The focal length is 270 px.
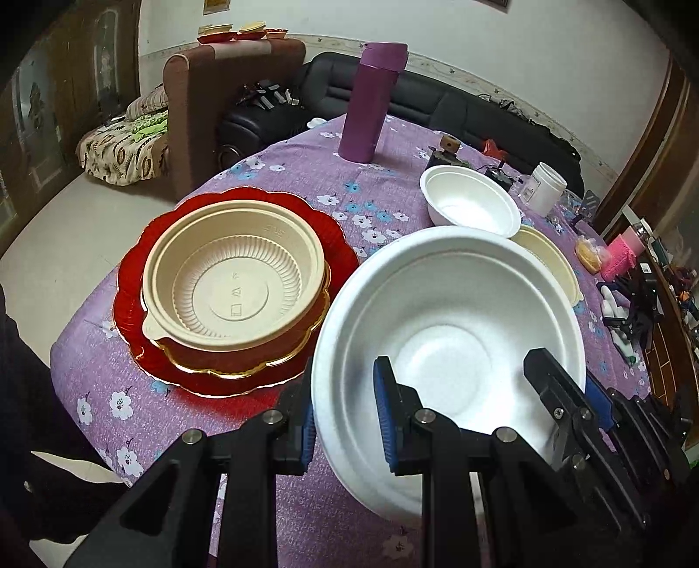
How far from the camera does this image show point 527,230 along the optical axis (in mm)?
337

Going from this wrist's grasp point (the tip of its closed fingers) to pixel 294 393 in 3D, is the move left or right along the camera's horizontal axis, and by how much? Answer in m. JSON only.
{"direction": "left", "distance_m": 0.020}

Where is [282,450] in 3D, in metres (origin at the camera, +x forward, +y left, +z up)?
(0.068, 0.020, -0.046)

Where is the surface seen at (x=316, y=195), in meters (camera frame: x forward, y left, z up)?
(0.339, 0.043, 0.132)

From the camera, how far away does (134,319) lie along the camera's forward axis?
0.153 m

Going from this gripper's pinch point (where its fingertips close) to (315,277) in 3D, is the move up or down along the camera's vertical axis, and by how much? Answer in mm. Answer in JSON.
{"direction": "up", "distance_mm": 47}

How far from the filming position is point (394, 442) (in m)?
0.071

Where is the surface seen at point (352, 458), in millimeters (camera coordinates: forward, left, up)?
(84, -1, -60)

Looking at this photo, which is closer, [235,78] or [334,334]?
[334,334]

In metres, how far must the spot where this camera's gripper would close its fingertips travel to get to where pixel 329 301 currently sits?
0.085

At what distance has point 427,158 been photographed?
50.3 cm

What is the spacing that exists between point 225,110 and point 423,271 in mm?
1460

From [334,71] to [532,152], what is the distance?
1.249 metres

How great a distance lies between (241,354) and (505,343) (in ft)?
0.528

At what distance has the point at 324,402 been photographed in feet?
0.287

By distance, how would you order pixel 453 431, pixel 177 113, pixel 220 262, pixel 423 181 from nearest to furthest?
pixel 453 431 → pixel 220 262 → pixel 423 181 → pixel 177 113

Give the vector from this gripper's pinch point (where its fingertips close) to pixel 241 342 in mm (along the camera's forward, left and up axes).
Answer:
(22, 65, 6)

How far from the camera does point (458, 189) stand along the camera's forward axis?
0.371 meters

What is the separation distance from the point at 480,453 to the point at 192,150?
4.868ft

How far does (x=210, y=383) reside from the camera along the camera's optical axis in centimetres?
15.0

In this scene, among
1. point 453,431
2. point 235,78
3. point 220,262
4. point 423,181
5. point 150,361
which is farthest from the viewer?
point 235,78

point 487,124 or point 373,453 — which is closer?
point 373,453

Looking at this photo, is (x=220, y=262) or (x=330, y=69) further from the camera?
(x=330, y=69)

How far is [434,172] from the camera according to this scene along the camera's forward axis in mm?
347

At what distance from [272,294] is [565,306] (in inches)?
8.64

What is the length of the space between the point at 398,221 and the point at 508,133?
1405mm

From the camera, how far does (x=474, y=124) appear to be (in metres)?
1.154
